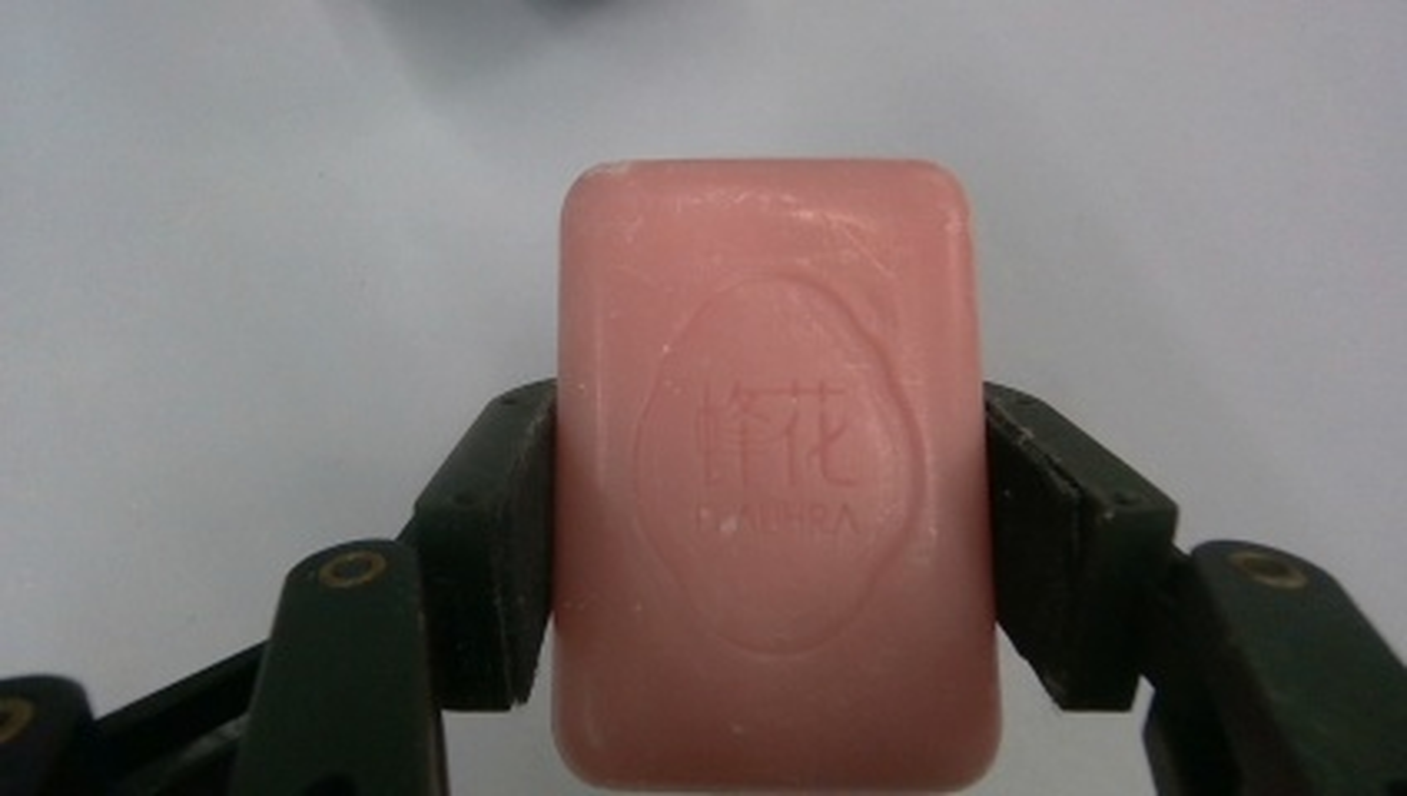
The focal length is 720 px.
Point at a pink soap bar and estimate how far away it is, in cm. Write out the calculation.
Position in the image: (774, 575)
Endpoints: (559, 474), (983, 474)
Apparent span = 983 - 559 = 424 px
Physical span: about 4.9 cm
Depth = focal length * physical span / apparent span = 720 * 4.9 / 424 = 8.3 cm
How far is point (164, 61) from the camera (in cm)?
17.3
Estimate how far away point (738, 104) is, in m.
0.18
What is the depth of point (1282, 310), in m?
0.18
